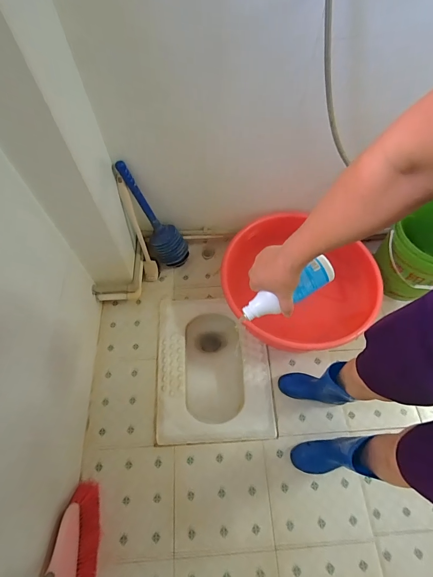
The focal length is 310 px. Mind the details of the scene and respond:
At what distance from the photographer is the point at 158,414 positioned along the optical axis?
1.041 meters

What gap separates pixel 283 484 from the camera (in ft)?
3.073

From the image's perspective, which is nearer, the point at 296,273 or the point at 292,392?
the point at 296,273

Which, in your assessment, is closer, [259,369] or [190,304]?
[259,369]

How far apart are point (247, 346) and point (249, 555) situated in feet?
1.965

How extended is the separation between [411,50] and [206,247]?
870 millimetres

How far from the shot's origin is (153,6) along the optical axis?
0.774 metres

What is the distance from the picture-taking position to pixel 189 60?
2.846ft

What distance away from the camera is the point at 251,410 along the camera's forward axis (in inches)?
40.80

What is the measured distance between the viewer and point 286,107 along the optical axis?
100.2 centimetres

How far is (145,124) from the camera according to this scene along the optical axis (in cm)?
101.6

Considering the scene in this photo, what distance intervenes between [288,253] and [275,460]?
2.608 feet

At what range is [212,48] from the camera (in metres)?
0.832

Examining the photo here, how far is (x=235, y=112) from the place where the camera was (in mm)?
1026

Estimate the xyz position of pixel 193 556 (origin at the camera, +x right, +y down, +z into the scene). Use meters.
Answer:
(-0.064, 0.739, 0.846)

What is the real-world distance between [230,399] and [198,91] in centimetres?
102.6

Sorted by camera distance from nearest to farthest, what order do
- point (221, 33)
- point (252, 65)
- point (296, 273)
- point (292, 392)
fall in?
point (296, 273)
point (221, 33)
point (252, 65)
point (292, 392)

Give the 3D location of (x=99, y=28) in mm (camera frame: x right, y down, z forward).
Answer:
(-298, -666, 785)

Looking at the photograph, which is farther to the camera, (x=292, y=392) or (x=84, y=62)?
(x=292, y=392)

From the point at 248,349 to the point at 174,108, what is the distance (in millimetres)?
854

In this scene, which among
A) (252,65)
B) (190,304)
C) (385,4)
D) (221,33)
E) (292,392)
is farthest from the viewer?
(190,304)

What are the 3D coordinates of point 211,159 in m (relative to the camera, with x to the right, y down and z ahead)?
(-0.021, -0.495, 1.174)

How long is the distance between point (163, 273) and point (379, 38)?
97.2cm
